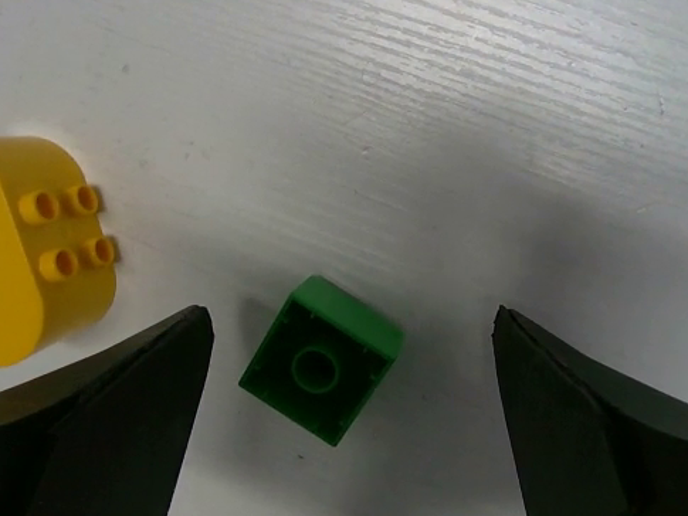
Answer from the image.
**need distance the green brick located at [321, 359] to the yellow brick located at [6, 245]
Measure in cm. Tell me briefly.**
It's about 8.6 centimeters.

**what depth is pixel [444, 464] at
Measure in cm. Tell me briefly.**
That's 16.6 centimeters.

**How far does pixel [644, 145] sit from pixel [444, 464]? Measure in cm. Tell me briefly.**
My estimate is 10.6 centimeters.

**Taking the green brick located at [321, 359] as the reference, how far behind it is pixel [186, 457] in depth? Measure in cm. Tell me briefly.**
3.7 centimeters behind.

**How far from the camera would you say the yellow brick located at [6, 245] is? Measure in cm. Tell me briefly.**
It's roughly 14.6 centimeters from the lens.

